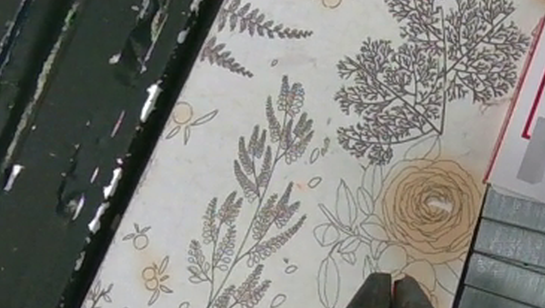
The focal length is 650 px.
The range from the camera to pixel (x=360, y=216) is 246 millimeters.
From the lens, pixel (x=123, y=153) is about 264 millimeters away.
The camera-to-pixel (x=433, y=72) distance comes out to 247 millimeters.
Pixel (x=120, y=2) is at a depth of 272 millimeters.
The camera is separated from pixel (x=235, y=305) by 251 millimeters.
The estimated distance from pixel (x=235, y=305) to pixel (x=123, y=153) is 73 millimeters.
